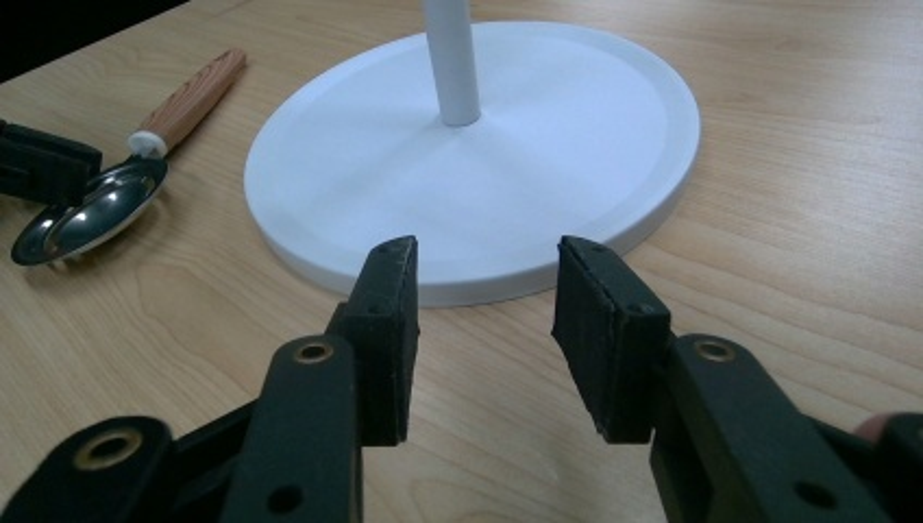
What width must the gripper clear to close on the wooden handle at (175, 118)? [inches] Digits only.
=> 0.8
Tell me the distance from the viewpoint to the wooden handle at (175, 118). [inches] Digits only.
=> 10.2
